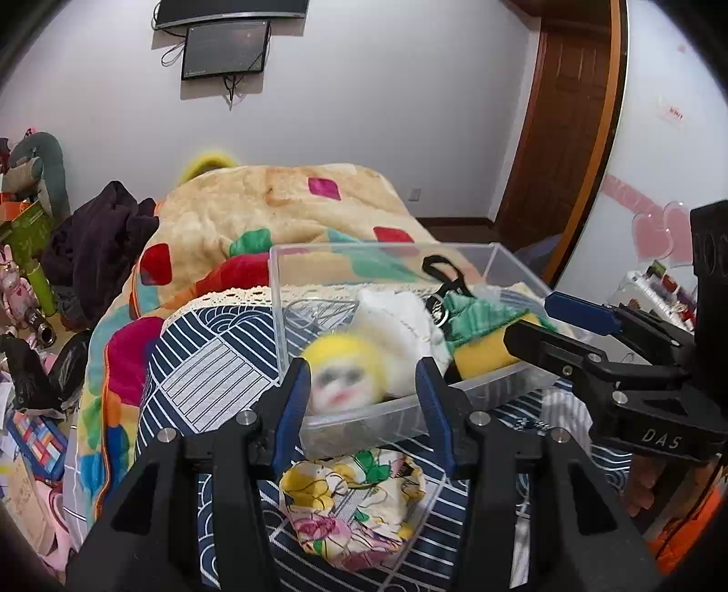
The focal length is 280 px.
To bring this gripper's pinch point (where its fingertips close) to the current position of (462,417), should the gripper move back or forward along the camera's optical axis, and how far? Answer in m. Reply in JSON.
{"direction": "back", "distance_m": 0.051}

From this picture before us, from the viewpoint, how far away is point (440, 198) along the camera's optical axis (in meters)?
1.926

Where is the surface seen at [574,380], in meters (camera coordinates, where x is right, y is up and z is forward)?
(0.089, -0.036, 0.090)

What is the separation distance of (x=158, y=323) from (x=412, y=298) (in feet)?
1.313

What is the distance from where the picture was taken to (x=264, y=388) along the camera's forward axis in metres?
0.198

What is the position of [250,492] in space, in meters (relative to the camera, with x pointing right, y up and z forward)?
(-0.027, -0.046, 0.049)

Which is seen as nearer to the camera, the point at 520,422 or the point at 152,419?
the point at 152,419

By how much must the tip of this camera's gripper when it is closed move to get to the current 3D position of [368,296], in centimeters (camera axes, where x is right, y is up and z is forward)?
(0.3, 3.4, 3.9)

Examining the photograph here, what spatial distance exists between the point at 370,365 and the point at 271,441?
0.261ft

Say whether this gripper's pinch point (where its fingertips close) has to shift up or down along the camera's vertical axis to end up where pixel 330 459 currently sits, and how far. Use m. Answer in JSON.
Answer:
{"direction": "down", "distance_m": 0.066}

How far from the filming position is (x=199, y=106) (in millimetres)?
926

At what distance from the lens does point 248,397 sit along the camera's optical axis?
189mm

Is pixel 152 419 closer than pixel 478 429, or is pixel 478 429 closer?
pixel 478 429

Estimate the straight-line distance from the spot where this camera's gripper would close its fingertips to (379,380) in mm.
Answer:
20

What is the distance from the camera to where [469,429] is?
2.85 inches

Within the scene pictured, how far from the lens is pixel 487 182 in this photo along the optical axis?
2.005 metres

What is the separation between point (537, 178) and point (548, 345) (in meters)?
2.178

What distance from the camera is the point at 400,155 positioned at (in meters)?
1.579

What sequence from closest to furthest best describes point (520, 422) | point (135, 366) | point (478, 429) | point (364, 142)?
point (478, 429), point (520, 422), point (135, 366), point (364, 142)

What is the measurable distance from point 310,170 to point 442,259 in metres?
0.602

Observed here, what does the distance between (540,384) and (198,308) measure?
35.4cm

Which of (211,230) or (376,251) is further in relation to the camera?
(211,230)

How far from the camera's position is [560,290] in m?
1.166

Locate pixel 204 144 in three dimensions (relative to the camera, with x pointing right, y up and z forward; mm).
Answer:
(-783, 737, 1063)

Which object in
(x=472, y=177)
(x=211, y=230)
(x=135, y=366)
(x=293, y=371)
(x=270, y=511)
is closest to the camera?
(x=293, y=371)

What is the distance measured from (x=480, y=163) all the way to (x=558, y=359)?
7.167 feet

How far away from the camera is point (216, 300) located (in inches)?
10.84
